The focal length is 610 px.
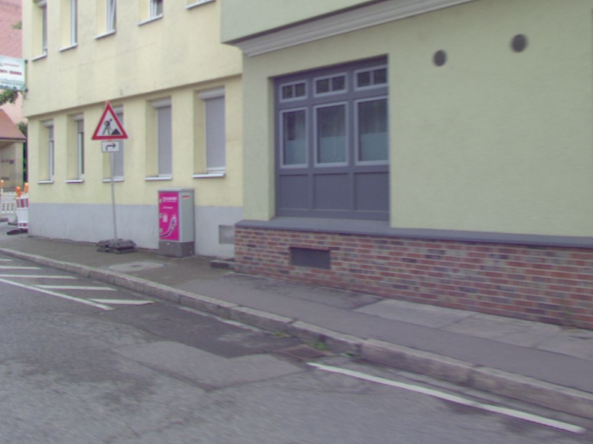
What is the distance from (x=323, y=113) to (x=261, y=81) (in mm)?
1103

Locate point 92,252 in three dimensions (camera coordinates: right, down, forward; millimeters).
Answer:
(-4160, 606, 12380)

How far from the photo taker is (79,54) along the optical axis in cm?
1348

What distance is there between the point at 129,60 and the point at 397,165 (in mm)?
7252

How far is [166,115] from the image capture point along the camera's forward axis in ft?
39.7

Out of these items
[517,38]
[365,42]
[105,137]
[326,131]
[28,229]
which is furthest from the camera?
[28,229]

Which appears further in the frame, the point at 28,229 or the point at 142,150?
the point at 28,229

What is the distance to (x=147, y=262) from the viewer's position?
35.5ft

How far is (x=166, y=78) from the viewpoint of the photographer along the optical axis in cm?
1139

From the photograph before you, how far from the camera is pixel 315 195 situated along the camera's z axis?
8.37 m

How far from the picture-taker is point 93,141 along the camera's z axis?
11780 mm

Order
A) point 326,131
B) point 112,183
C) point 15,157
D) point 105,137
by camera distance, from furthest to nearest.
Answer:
point 15,157
point 112,183
point 105,137
point 326,131

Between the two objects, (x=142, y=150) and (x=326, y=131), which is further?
(x=142, y=150)

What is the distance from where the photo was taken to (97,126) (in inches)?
465

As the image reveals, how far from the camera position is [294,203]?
28.5 feet

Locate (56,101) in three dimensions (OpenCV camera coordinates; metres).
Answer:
(-5.76, -2.80, 14.28)

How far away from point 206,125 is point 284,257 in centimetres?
383

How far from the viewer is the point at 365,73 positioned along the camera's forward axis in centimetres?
798

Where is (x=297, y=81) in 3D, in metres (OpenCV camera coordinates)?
(0.01, -1.94, 8.52)

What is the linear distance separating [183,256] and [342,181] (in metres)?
4.20

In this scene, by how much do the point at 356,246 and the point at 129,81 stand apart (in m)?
6.95

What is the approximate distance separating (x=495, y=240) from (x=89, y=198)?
1004cm

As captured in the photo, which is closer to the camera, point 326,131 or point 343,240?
point 343,240
